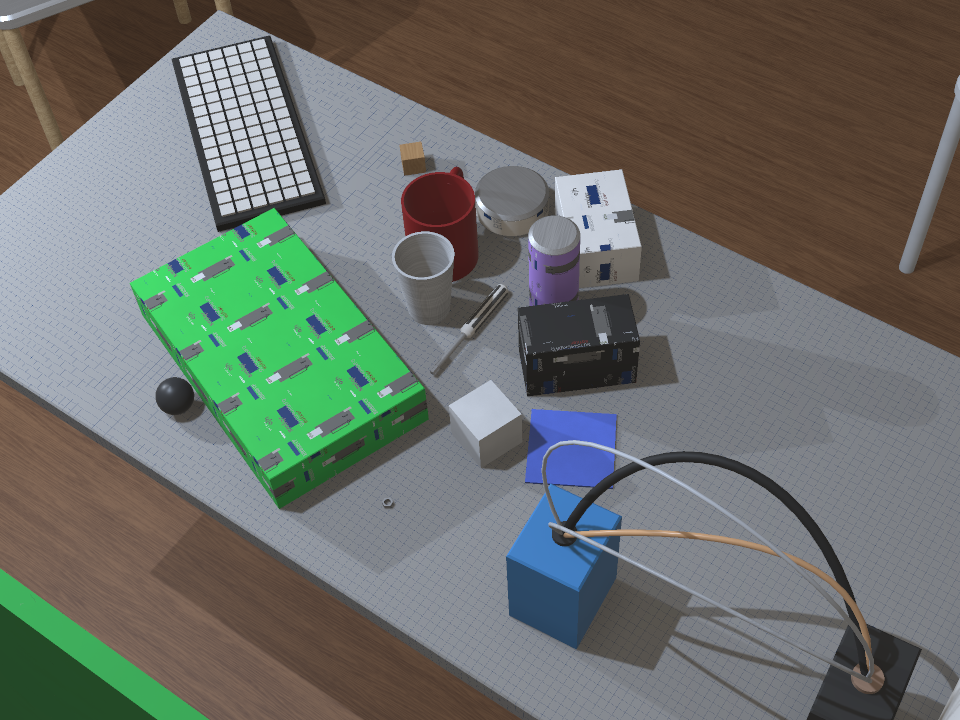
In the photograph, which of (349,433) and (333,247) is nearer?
(349,433)

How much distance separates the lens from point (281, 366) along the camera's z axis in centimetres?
138.6

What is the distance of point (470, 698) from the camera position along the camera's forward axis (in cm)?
206.4

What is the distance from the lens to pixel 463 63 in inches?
113.75

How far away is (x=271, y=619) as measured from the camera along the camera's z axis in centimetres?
215.4

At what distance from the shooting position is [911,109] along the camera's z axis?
9.044ft

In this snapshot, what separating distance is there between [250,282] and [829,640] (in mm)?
694

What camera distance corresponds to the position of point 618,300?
4.579 ft

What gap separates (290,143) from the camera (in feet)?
5.347

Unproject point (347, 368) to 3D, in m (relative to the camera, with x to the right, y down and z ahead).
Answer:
(-0.135, 0.009, 1.381)

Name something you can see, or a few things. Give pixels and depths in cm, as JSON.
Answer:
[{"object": "can", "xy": [553, 261], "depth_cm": 137.3}]

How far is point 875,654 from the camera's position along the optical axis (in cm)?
111.3

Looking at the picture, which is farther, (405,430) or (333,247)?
(333,247)

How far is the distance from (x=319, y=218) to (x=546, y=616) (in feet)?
1.917

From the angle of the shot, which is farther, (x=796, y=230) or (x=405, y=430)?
(x=796, y=230)

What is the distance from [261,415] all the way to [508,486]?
257 millimetres

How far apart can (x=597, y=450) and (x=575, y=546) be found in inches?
8.40

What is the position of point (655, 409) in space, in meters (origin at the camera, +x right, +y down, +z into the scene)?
(0.182, 0.051, 1.407)
